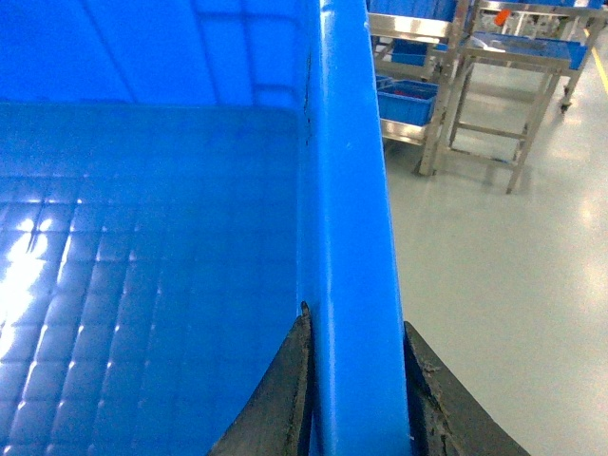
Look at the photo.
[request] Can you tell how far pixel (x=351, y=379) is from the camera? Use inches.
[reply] 2.8 in
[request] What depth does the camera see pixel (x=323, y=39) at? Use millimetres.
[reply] 112 mm
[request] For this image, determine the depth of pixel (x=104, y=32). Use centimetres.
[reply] 24.5 cm
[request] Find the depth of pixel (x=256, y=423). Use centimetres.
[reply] 6.5 cm
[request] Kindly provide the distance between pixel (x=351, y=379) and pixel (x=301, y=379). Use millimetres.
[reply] 9 mm
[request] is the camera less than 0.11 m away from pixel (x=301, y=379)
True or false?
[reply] true
